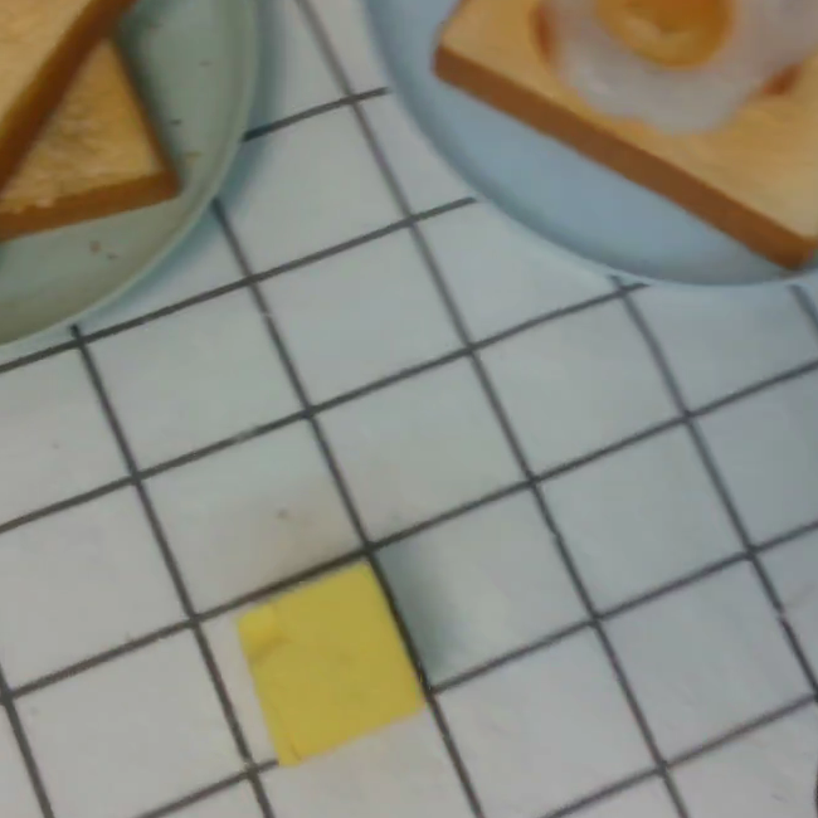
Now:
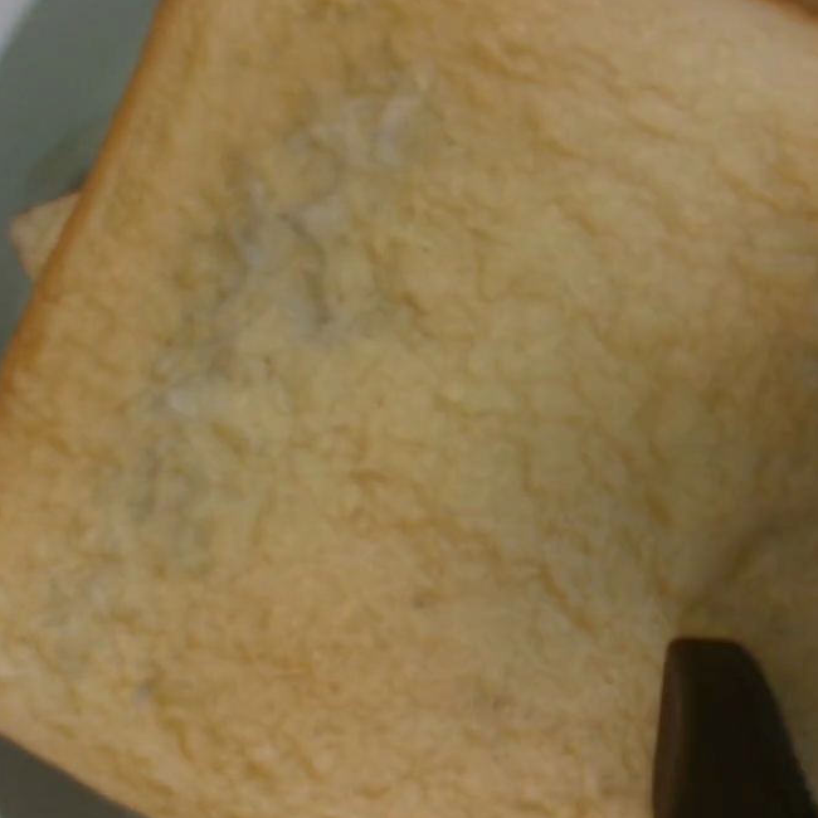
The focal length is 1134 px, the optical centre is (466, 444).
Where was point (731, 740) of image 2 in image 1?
on the gripper
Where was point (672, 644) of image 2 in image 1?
on the gripper
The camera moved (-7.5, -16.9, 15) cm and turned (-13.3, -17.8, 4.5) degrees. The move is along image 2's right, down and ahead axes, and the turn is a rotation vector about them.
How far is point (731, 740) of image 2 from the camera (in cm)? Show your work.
Same point in image 1: it moves with the camera, so can't triangulate
Estimated depth ~ 9.2 cm
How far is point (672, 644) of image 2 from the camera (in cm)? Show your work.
Same point in image 1: it moves with the camera, so can't triangulate
Estimated depth ~ 11.2 cm
